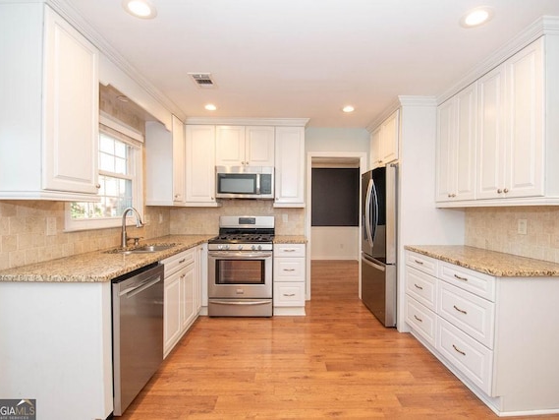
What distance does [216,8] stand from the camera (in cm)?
166

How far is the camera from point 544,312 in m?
1.74

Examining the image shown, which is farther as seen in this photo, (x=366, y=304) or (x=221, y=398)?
(x=366, y=304)

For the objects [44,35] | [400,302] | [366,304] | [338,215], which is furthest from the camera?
[338,215]

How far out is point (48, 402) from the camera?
1.60 meters

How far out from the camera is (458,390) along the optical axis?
2004mm

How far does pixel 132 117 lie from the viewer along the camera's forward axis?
3054 mm

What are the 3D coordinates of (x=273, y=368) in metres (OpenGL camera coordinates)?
(-0.04, -1.26, -2.31)

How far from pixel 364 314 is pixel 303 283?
33.8 inches

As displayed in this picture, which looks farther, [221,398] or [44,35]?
[221,398]

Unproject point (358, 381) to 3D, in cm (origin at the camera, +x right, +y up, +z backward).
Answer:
(59, -127, -212)

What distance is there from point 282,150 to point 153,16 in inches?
84.6

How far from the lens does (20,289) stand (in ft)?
5.21

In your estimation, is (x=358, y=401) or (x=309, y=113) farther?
(x=309, y=113)

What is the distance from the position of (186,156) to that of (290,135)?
4.47ft

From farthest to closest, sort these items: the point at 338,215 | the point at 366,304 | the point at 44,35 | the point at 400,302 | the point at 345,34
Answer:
1. the point at 338,215
2. the point at 366,304
3. the point at 400,302
4. the point at 345,34
5. the point at 44,35

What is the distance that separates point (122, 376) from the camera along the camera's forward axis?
1.71m

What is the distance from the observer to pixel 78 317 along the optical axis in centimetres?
158

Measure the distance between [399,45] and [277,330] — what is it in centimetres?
275

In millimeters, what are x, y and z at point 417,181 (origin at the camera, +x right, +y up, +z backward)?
(1444, 298, -2979)

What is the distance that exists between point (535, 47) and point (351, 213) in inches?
218

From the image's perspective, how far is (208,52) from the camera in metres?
2.13

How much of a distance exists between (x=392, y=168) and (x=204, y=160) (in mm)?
2275
